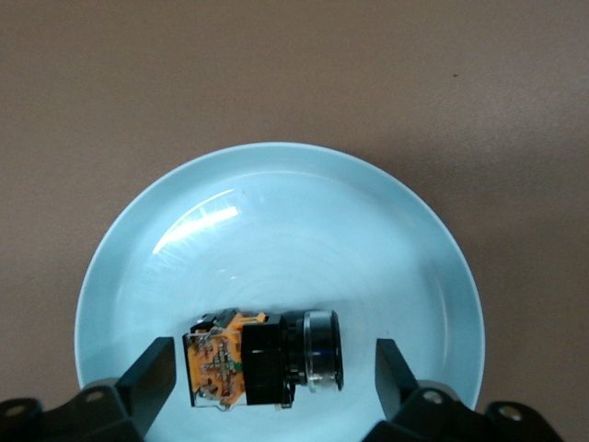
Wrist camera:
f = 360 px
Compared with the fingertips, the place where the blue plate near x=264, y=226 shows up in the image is higher.
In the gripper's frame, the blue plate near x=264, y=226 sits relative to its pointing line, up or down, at 6 centimeters up.
